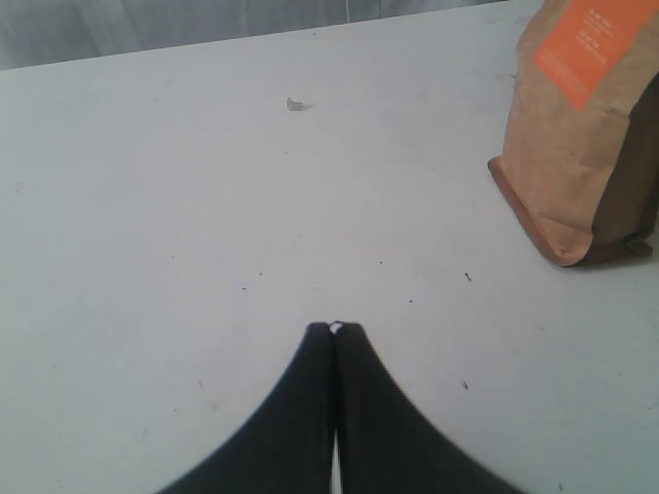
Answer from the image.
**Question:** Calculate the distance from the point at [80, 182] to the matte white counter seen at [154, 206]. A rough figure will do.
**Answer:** About 9cm.

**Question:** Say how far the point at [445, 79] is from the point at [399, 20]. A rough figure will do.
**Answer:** About 19cm.

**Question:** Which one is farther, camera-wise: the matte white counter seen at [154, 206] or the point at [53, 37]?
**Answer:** The point at [53, 37].

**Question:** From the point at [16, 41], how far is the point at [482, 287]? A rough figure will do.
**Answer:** About 71cm.

